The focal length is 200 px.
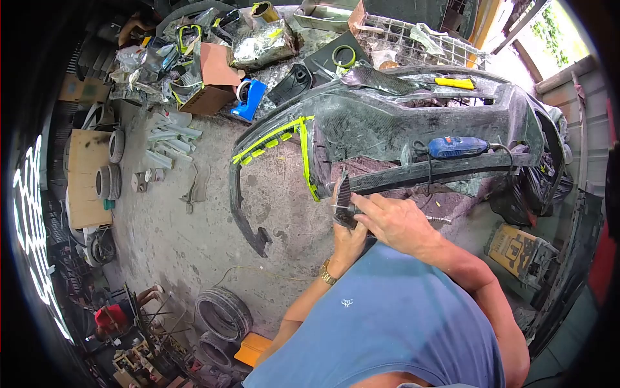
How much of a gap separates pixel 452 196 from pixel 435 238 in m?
1.34

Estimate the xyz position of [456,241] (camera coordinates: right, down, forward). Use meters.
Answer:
(1.091, 0.387, 1.265)

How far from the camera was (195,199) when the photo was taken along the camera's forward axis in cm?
172.0

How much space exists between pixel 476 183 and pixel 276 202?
1376mm

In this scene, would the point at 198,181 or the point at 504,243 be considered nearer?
the point at 504,243

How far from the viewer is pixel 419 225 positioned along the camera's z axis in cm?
27.2

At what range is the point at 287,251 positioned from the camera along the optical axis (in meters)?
1.58

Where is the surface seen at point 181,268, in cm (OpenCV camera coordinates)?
(-178.5, 97.9, 198.3)

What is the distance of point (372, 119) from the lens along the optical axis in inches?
18.17

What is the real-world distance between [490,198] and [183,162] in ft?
10.00

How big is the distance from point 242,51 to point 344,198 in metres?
0.72

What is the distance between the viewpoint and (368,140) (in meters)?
0.51

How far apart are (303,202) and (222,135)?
992 mm

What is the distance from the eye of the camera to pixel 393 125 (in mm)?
445

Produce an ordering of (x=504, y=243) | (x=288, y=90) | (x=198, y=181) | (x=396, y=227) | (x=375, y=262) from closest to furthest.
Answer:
(x=396, y=227), (x=375, y=262), (x=288, y=90), (x=504, y=243), (x=198, y=181)

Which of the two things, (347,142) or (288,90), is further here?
(288,90)

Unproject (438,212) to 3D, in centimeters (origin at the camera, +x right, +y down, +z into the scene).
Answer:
(90.6, 15.0, 131.7)

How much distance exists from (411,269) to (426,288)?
0.177 ft

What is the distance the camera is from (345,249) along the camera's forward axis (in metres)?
0.34

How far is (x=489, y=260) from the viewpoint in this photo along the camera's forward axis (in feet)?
3.63

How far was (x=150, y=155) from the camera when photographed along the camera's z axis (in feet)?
6.54

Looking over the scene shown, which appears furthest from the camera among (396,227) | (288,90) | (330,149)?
(288,90)

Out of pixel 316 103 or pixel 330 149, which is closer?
pixel 316 103
